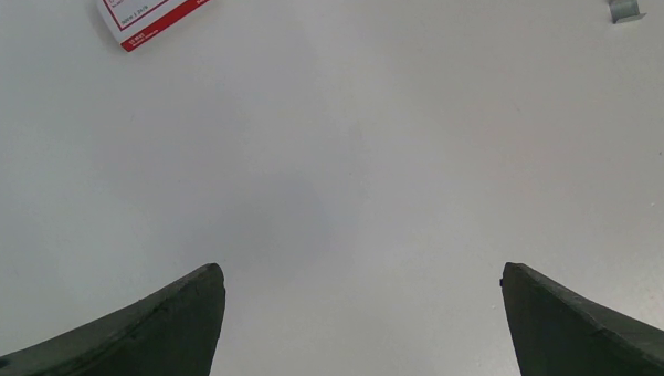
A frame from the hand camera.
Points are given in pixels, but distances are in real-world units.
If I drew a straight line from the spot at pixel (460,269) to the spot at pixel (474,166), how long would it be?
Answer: 63 mm
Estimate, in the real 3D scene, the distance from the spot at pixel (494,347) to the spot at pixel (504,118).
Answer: 139 mm
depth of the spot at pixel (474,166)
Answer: 287 mm
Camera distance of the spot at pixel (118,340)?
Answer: 89 mm
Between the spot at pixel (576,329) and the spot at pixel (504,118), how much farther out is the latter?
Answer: 195 mm
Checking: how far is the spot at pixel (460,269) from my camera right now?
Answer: 281 mm
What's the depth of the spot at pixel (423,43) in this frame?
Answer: 300 mm
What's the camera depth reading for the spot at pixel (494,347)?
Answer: 272 mm
